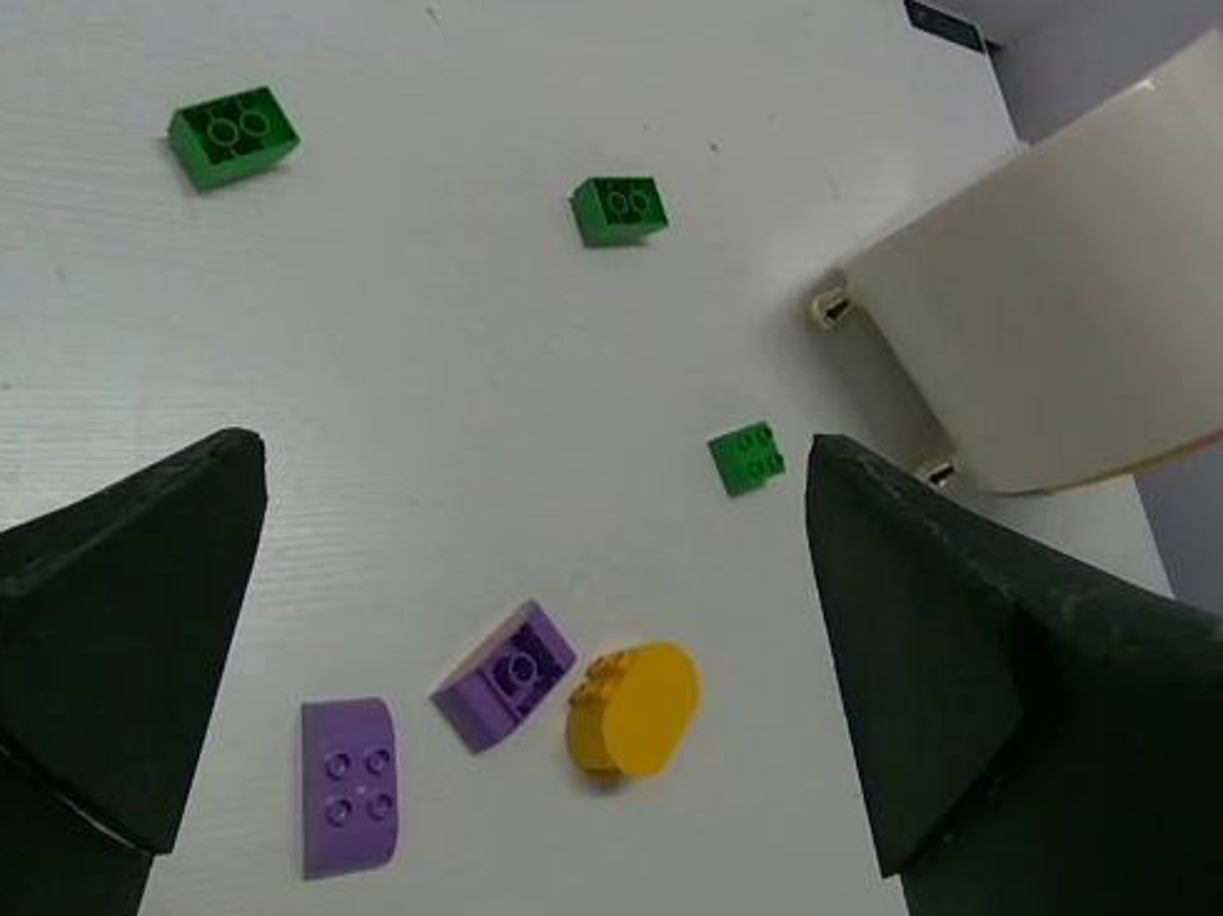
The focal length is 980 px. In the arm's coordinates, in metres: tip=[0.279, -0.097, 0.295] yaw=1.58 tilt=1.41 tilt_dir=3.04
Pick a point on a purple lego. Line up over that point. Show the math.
Purple lego: at (515, 670)
Spot straight below the gripper: (137, 689)
Error right in the image ≈ 0.152 m
Error up in the image ≈ 0.020 m
Image right, in the arm's axes = (cos(yaw), sin(yaw)) = (cos(1.58), sin(1.58)) = (-0.009, 1.000)
Image up, in the arm's axes = (-sin(yaw), cos(yaw)) = (-1.000, -0.009)
Move = error right × image right + error up × image up = 0.152 × (-0.009, 1.000) + 0.020 × (-1.000, -0.009) = (-0.021, 0.152) m
New position = tip + move = (0.279, -0.097) + (-0.021, 0.152) = (0.258, 0.055) m
Length of the move = √((-0.021)² + 0.152²) = 0.153 m
Lined up to begin with (within 0.02 m)? 0.153 ≥ 0.02, so no
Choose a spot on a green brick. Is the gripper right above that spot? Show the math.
Green brick: at (230, 136)
Spot straight below the gripper: (137, 689)
Error right in the image ≈ -0.012 m (measured parallel to the ground, though from here the point appears right of the landing spot)
Error up in the image ≈ 0.233 m
Image right, in the arm's axes = (cos(yaw), sin(yaw)) = (cos(1.58), sin(1.58)) = (-0.009, 1.000)
Image up, in the arm's axes = (-sin(yaw), cos(yaw)) = (-1.000, -0.009)
Move = error right × image right + error up × image up = -0.012 × (-0.009, 1.000) + 0.233 × (-1.000, -0.009) = (-0.233, -0.014) m
New position = tip + move = (0.279, -0.097) + (-0.233, -0.014) = (0.046, -0.111) m
Length of the move = √((-0.233)² + (-0.014)²) = 0.233 m
Lined up (within 0.02 m)? 0.233 ≥ 0.02, so no
